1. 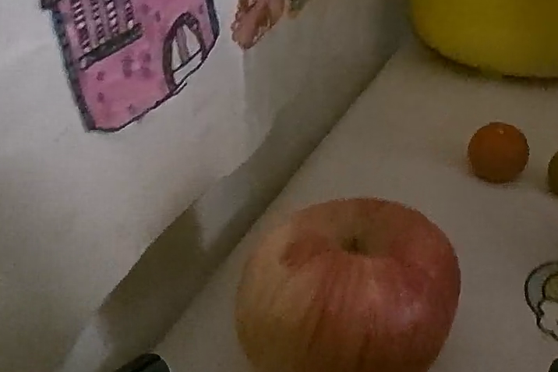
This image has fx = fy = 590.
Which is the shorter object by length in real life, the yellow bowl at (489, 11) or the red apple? red apple
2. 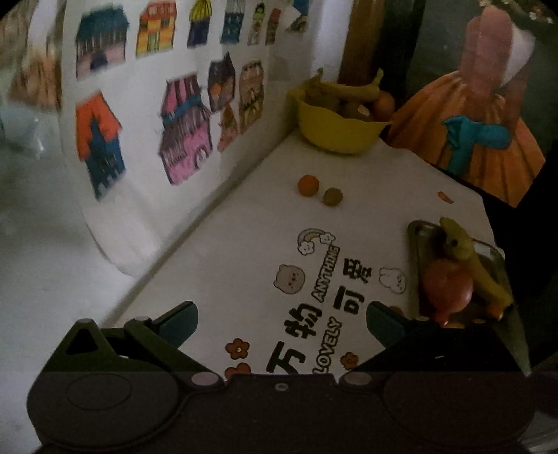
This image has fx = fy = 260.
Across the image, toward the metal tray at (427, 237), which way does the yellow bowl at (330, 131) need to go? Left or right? right
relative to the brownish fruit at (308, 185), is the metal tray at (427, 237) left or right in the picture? right
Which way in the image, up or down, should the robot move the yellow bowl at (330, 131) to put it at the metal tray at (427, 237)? down
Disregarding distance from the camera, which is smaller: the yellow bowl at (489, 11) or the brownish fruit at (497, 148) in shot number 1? brownish fruit
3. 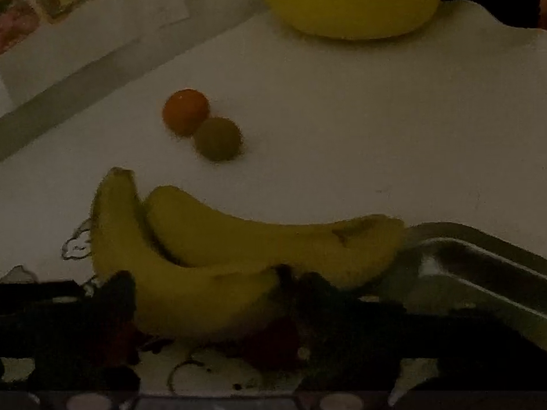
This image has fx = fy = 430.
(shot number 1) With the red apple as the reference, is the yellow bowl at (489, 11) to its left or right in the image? right
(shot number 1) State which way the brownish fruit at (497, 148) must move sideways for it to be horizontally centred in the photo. left
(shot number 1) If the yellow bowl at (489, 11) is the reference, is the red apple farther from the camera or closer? closer
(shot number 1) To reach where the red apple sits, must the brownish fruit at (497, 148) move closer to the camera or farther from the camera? closer
